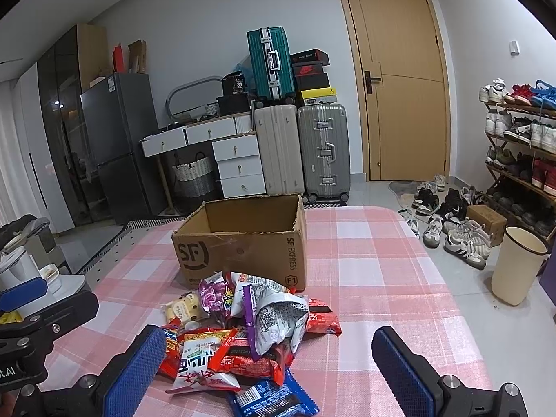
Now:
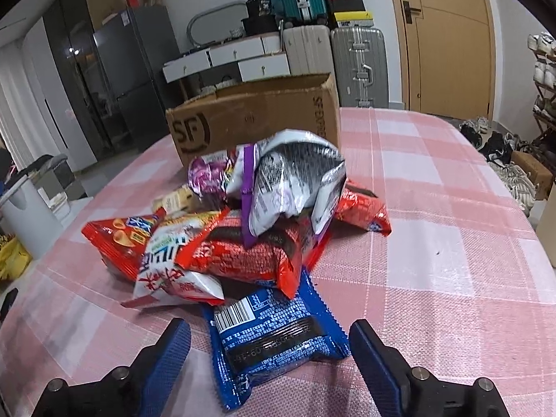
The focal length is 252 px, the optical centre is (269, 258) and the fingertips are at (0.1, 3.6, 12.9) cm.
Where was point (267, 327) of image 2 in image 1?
[269, 401]
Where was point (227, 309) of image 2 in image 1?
[244, 393]
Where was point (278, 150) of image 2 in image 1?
[270, 305]
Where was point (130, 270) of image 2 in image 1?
[168, 369]
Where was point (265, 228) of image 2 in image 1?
[265, 351]
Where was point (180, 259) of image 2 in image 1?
[211, 365]
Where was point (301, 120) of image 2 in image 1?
[277, 254]
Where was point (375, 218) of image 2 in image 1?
[330, 326]
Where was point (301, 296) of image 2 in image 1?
[286, 383]
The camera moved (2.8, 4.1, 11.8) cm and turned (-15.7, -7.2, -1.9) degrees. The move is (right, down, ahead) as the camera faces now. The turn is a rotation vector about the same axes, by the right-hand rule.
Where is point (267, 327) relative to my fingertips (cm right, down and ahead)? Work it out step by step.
In image 1: (269, 401)
Lens distortion: large, but it mostly cancels out here
Without the rotation = (269, 401) rotated by (15.7, 7.2, 1.9) degrees = (296, 321)
Disparity in x = 296 − 267 = 29 px
Pixels from centre = 296 − 269 = 27 px
Depth = (focal length × move right − pixels from centre × move ahead) / disparity = (252 × 2.8 − 27 × 11.8) / 29 = (705.6 − 318.6) / 29 = 387 / 29 = 13.3 cm
Right of the camera ≈ -0.1 cm
Down from the camera ≈ 3.8 cm
From the fingertips = (right, down, depth) − fingertips = (-0.1, 3.8, 13.3) − (0.1, 3.6, 12.9) = (-0.2, 0.2, 0.4) cm
If I closed now, would that point be between the fingertips? yes
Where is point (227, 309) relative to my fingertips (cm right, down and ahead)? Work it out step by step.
In image 1: (244, 393)
Lens distortion: too large to triangulate
Estimated depth ≈ 15.3 cm
Right of the camera = (x − centre x) × depth / focal length = (227 − 269) × 15.3 / 252 = -2.6 cm
Down from the camera = (y − centre y) × depth / focal length = (309 − 258) × 15.3 / 252 = 3.1 cm
From the fingertips = (right, down, depth) − fingertips = (-2.6, 3.1, 15.3) − (0.1, 3.6, 12.9) = (-2.7, -0.5, 2.4) cm
If I closed now, would that point be between the fingertips? no
